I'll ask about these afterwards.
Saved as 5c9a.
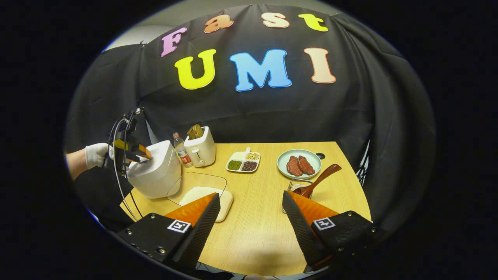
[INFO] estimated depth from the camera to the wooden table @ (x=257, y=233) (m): 0.267
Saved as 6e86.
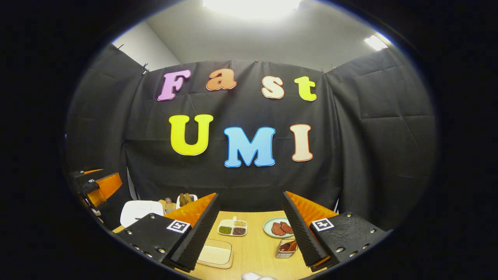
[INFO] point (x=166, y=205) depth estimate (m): 0.448
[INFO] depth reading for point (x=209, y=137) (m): 0.810
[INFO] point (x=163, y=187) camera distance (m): 0.735
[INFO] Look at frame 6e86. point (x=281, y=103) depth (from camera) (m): 0.894
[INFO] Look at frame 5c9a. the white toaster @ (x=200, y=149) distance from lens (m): 0.545
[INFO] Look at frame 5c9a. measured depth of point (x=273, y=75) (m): 0.631
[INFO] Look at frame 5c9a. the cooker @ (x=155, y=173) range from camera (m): 0.349
